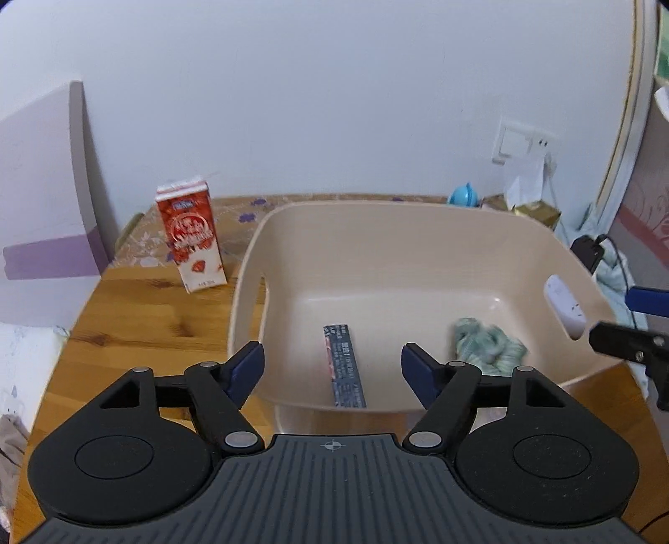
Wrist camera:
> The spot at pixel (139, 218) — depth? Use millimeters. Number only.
491
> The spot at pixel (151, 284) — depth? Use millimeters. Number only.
358
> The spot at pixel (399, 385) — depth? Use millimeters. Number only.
267
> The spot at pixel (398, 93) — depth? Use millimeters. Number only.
443
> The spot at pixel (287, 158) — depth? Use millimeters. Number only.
506
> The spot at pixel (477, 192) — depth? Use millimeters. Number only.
567
